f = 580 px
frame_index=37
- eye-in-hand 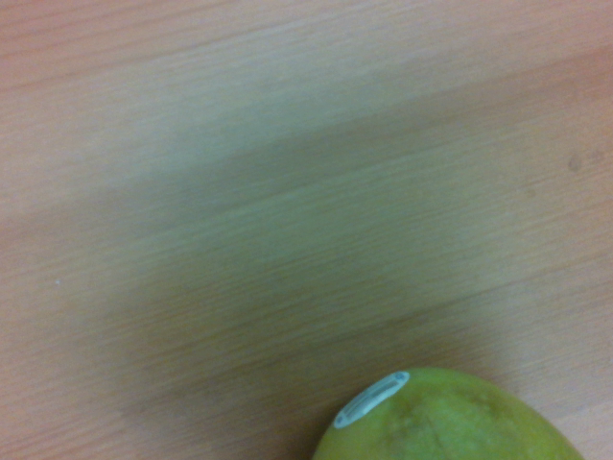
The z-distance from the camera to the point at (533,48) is 0.15 m.
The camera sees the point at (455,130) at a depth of 0.15 m.
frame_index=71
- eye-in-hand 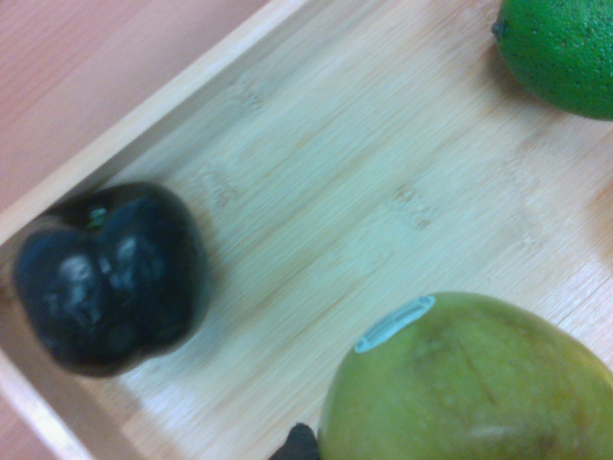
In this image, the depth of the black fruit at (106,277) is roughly 0.18 m.
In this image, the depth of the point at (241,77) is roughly 0.23 m.
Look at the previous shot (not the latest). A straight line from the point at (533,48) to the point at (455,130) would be 0.03 m long.
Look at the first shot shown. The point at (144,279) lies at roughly 0.14 m from the camera.
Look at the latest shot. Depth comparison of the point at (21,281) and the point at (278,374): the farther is the point at (278,374).
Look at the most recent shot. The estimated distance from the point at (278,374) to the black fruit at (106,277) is 0.08 m.
